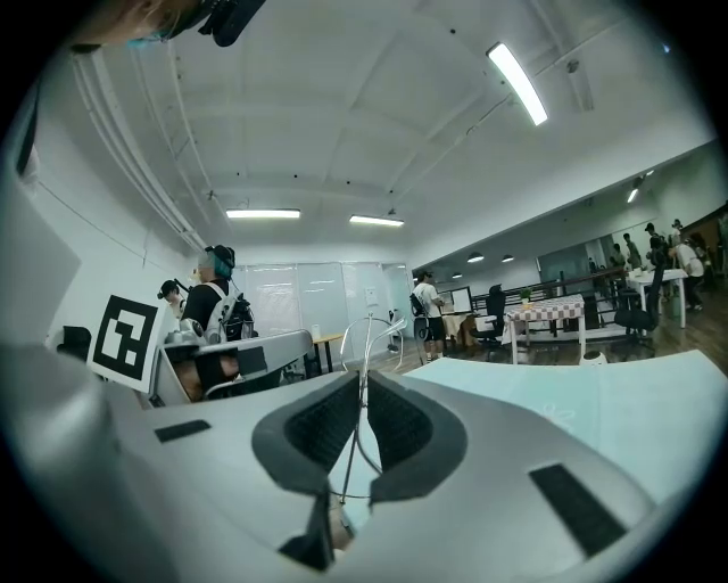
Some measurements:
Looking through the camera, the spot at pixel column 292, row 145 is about 2.06 meters away.
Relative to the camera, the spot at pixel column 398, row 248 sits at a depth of 4.89 meters.
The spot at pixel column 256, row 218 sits 3.35 meters from the camera.
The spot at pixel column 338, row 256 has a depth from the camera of 4.08 meters.
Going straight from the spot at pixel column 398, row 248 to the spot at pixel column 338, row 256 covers 1.87 meters.
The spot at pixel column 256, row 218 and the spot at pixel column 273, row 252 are 0.93 meters apart.
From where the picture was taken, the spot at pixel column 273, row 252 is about 3.46 meters away.
